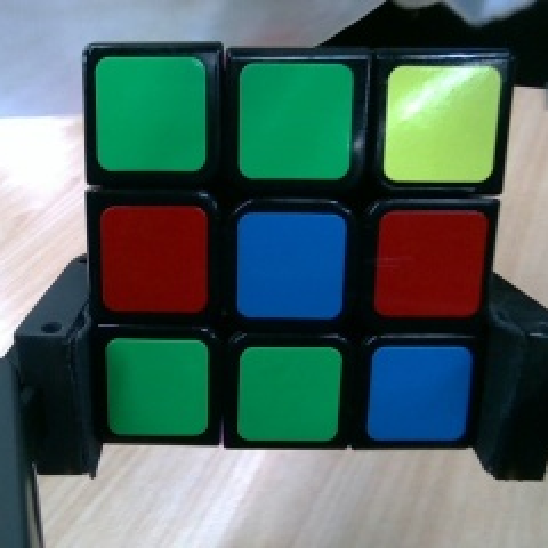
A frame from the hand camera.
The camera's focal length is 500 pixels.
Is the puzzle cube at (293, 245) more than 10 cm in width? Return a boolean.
false

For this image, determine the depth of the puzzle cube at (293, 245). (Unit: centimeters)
Close to 7.4 cm.

